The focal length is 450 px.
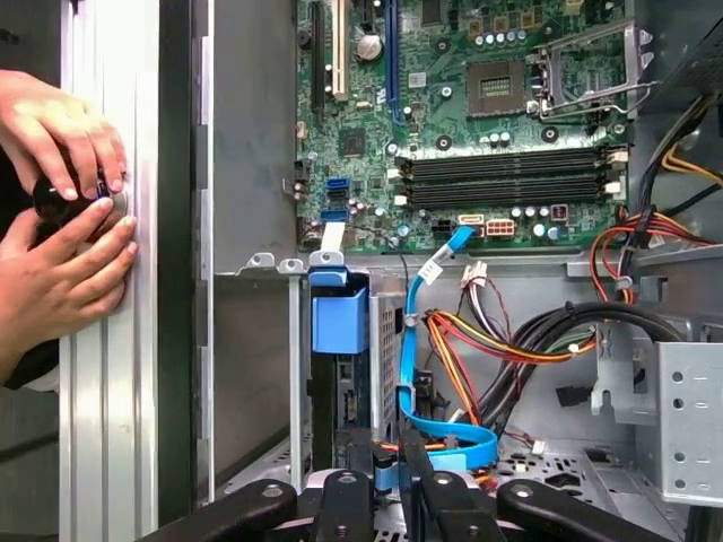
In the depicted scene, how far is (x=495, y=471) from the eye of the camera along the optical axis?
0.30m

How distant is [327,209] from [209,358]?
17.7 cm

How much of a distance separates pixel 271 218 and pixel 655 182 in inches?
10.70

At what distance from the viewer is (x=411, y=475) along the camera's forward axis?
116 millimetres

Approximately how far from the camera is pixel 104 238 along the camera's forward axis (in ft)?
1.34

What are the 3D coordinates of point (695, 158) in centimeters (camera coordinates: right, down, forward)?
(22.6, -8.0, 29.9)

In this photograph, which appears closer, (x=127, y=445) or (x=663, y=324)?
(x=663, y=324)

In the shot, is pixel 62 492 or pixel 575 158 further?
pixel 62 492

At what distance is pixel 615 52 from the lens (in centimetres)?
30.5

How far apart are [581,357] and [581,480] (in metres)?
0.08

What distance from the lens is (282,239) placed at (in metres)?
0.35

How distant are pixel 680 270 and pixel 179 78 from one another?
0.878 ft

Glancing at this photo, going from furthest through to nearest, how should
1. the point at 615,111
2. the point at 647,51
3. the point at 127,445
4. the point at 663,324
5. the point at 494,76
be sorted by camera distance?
1. the point at 127,445
2. the point at 494,76
3. the point at 615,111
4. the point at 647,51
5. the point at 663,324

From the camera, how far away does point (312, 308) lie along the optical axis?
21.4cm

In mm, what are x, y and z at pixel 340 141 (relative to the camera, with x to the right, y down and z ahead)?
(-17, -108, 356)

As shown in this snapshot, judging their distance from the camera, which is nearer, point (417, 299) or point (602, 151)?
point (602, 151)

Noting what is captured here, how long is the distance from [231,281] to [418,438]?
0.16 meters

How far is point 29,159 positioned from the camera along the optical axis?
40.2 centimetres

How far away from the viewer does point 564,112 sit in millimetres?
310

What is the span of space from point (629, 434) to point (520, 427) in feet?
0.24

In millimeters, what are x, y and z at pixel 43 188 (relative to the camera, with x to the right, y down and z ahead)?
(-288, -81, 400)

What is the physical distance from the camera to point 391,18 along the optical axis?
0.34 metres

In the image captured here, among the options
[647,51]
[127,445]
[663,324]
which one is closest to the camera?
[663,324]
